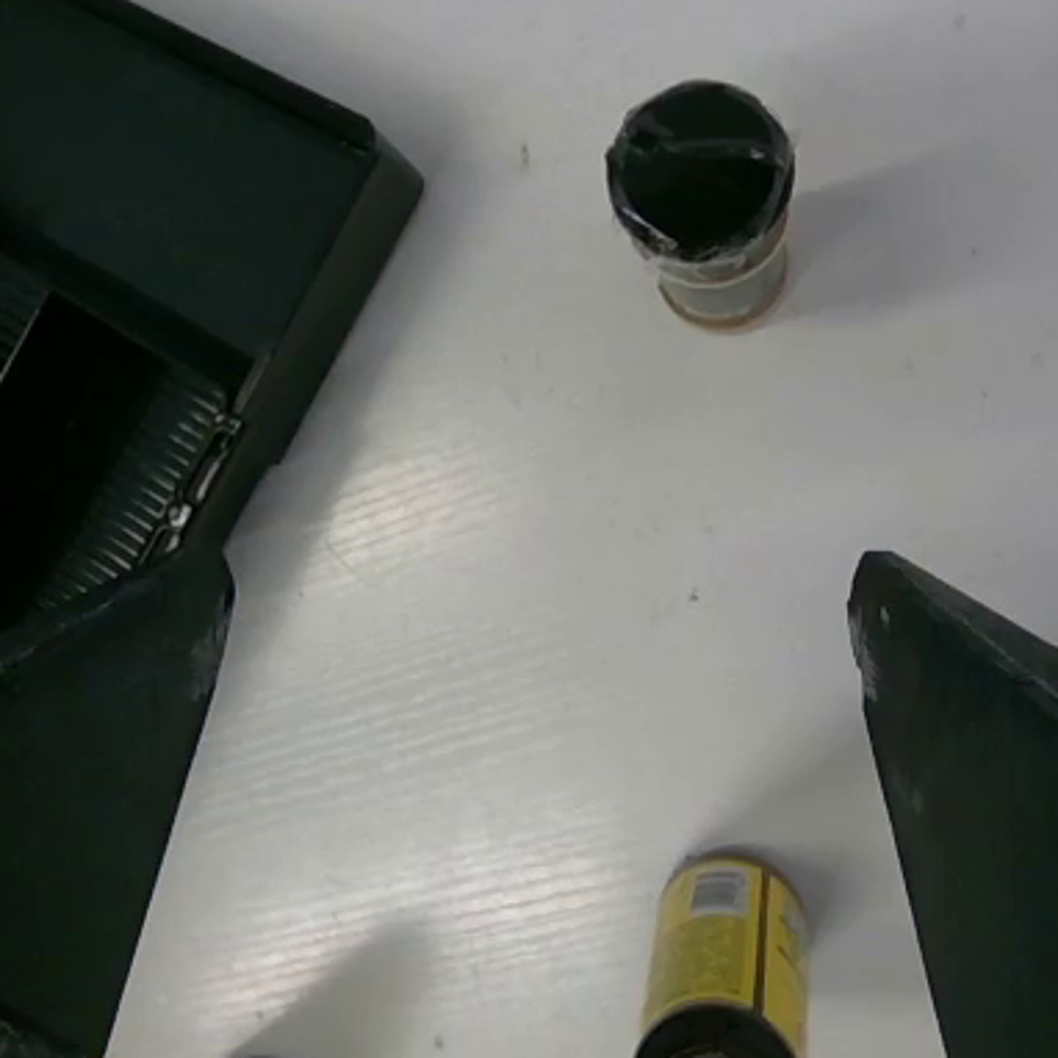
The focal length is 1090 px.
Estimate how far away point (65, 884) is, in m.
0.105
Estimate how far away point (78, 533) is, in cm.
36.9
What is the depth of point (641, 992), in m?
0.332
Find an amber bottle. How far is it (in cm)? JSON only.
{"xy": [724, 987], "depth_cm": 23.9}
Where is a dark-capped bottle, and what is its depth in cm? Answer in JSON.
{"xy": [704, 200], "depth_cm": 23.9}
